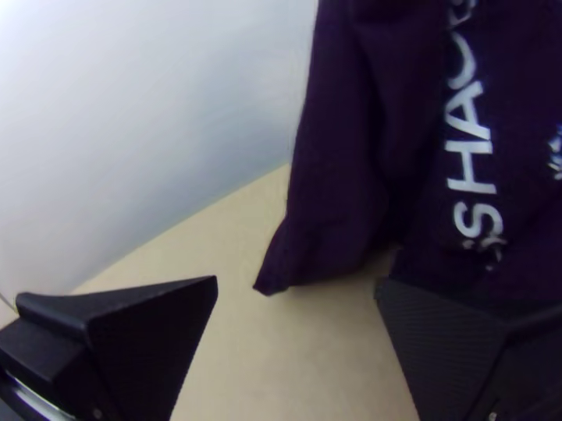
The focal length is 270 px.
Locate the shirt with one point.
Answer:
(415, 157)

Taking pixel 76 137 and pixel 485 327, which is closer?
pixel 485 327

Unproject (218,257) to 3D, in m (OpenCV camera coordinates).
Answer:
(-0.086, 0.064, 0.355)

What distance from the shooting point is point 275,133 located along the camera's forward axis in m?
0.571

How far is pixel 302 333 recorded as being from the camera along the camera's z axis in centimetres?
23.9

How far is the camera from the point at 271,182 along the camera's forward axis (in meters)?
0.448

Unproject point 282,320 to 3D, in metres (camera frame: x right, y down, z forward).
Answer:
(0.001, 0.110, 0.256)

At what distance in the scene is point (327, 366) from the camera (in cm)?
20.6

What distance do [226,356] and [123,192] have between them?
1.374ft

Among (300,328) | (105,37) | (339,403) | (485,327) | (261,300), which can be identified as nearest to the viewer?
(485,327)

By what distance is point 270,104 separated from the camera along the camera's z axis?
1.746 feet

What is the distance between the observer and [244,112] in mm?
521

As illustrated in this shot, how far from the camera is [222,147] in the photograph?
54.1 cm

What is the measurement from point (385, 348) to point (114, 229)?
0.573 metres

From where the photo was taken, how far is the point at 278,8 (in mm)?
426

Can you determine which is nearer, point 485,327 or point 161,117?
point 485,327

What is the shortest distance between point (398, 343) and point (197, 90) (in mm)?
512

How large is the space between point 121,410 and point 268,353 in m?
0.210
